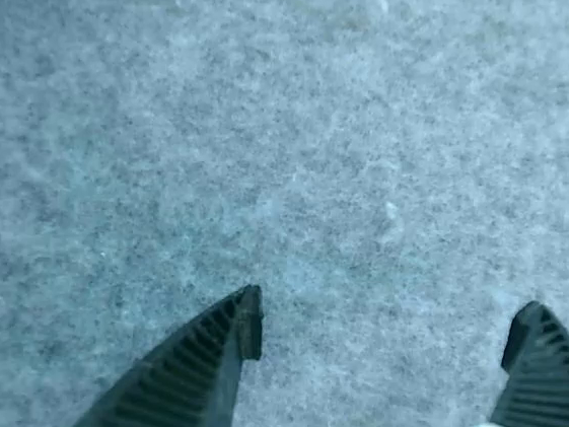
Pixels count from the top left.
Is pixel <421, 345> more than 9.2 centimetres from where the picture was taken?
yes
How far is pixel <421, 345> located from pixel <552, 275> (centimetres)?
I get 4.8 centimetres.
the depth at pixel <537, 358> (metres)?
It's about 0.090 metres away.
